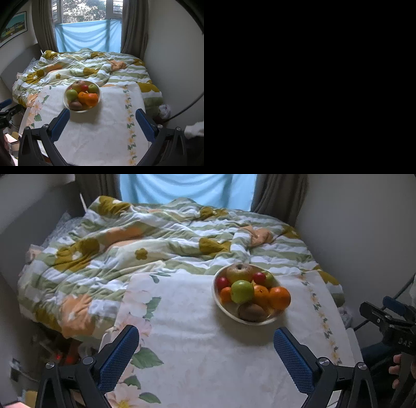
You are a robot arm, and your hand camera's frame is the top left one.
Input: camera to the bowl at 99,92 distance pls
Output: It's about 38.7 cm away.
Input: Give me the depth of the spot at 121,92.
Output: 42.9 cm from the camera.
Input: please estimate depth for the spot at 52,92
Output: Close to 42.5 cm.
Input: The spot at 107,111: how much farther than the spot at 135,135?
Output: 8.9 cm more distance.
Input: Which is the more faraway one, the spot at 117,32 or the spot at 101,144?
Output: The spot at 117,32 sits farther back.
